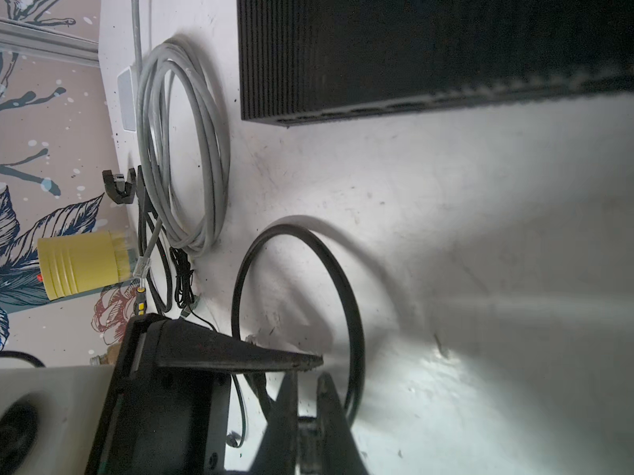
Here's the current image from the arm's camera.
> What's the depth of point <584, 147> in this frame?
6.4 cm
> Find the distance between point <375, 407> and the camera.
12.7 cm
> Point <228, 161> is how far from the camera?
19.5 cm
